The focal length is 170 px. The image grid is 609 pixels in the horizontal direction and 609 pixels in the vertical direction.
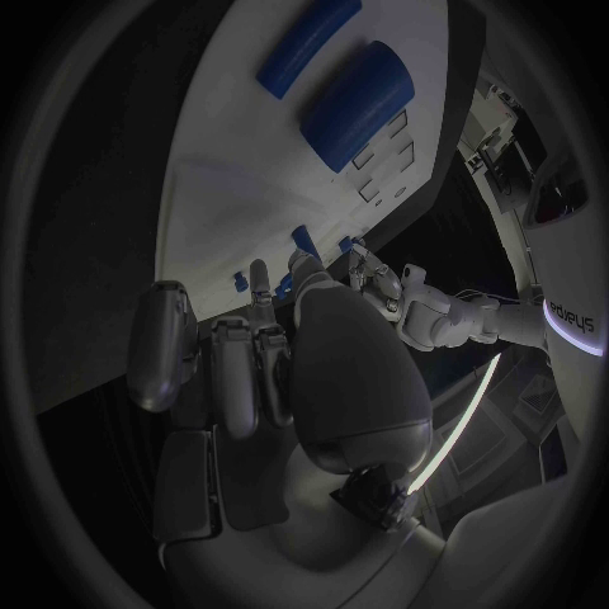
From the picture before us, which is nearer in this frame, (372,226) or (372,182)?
(372,182)

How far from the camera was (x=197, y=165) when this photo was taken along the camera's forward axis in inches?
2.67

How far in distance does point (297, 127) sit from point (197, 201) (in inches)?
2.86

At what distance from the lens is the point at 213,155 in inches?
2.89

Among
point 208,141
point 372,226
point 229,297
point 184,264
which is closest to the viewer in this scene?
point 208,141

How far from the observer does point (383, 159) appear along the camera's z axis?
0.417 feet

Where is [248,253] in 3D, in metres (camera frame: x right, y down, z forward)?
(-0.050, -0.039, 0.156)

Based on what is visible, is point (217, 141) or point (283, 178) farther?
point (283, 178)

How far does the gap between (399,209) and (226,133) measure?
42.6 cm

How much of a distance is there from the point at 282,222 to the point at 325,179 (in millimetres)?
55

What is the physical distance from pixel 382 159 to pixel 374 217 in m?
0.188

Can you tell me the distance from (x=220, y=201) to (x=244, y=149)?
3.0 centimetres

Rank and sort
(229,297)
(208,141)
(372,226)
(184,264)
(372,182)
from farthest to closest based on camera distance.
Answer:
(372,226) → (229,297) → (372,182) → (184,264) → (208,141)

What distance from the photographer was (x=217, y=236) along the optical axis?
0.114 meters

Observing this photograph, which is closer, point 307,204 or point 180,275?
point 180,275

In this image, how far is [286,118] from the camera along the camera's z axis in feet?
0.256

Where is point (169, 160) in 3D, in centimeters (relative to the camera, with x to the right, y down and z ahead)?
(-6.7, -5.9, 5.9)

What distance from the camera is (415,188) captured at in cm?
26.7

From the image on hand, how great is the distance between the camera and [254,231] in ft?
0.442

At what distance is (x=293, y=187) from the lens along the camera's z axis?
0.134 m

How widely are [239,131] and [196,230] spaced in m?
0.057

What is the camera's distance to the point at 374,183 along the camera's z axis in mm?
153

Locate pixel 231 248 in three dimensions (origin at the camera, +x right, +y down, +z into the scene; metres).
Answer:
(-0.059, -0.038, 0.135)
